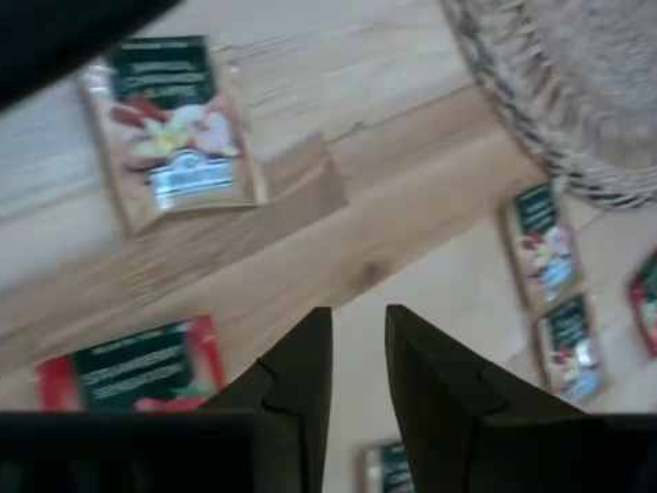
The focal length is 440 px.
The point at <418, 226> vs the point at <604, 408>, which is nearer the lens? Answer: point at <418, 226>
depth from camera for the point at <45, 222>
Measure in inches. Number only. Answer: 6.4
Could you estimate how far the point at <563, 326> is from the camera in inches? Number only. Answer: 11.8
Checking: how far is the point at <555, 218> from my camera right now in inches? Number only. Answer: 11.7
